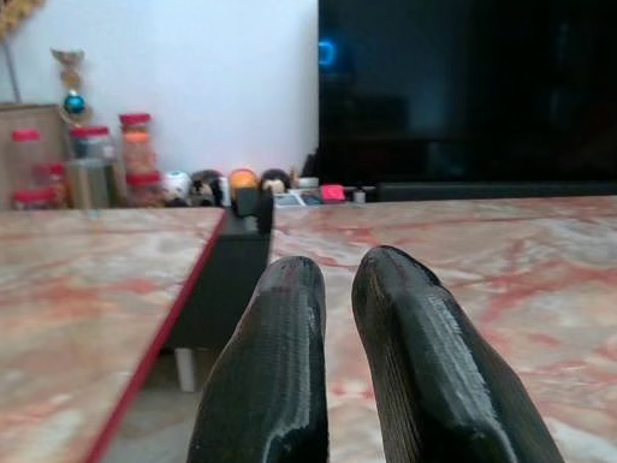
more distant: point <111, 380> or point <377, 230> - Point <377, 230>.
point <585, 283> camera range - 21.4in.
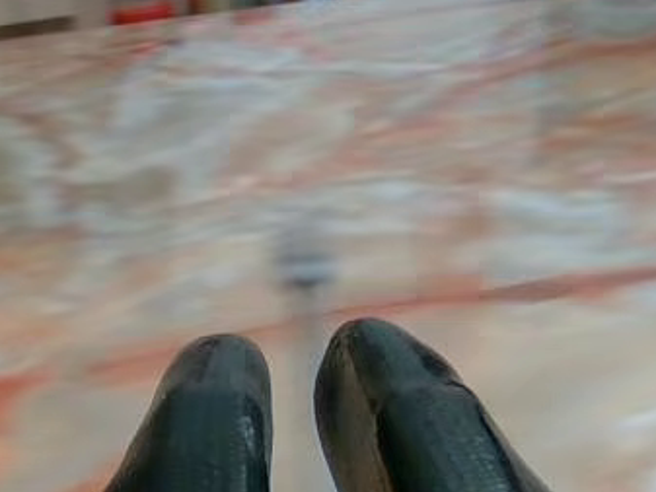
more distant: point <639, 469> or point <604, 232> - Point <604, 232>.
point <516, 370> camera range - 11.6in.
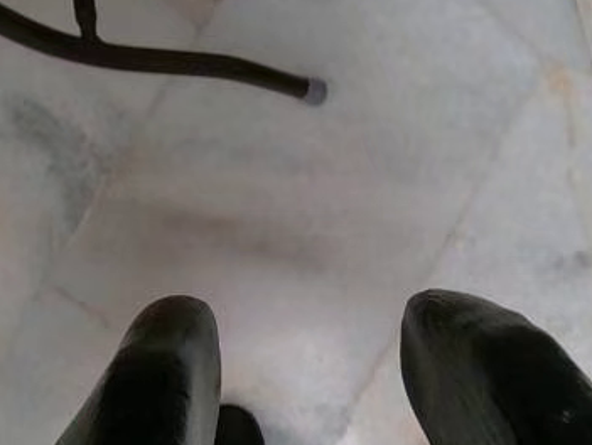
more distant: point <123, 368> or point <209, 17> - Point <209, 17>.
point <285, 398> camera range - 25.6in.
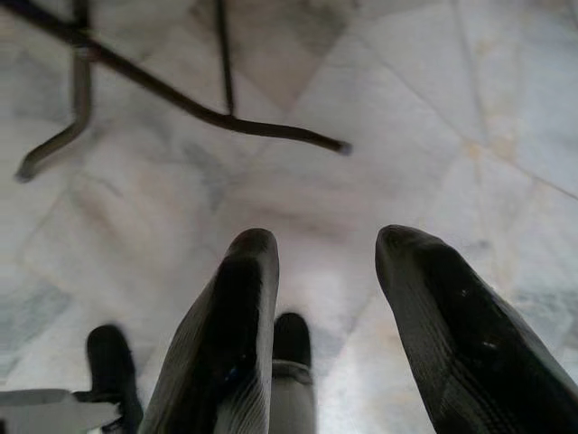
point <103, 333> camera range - 25.4in.
